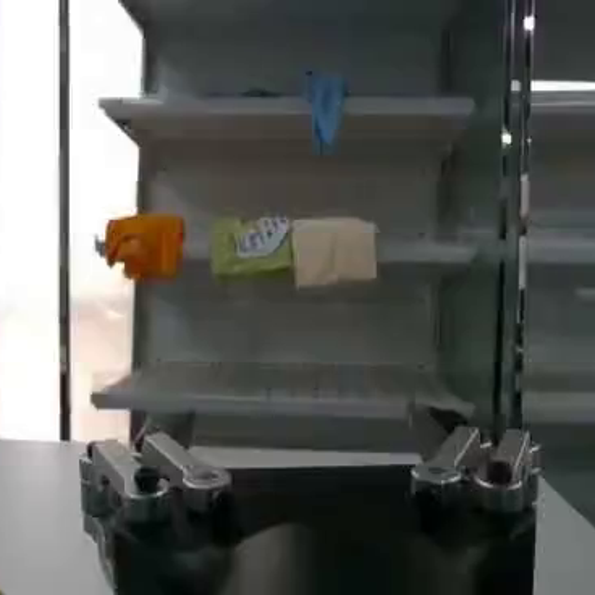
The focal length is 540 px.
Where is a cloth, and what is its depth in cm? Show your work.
Position in the image: (335, 243)
Endpoints: (293, 253), (375, 253)
Apparent span = 375 − 293 = 82 px
Physical span ≈ 18.8 cm
Distance from the camera = focal length × physical span / apparent span = 540 × 18.8 / 82 = 123.8 cm
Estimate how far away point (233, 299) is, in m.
1.625
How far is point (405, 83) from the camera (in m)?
1.600
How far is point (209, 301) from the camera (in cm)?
163.1
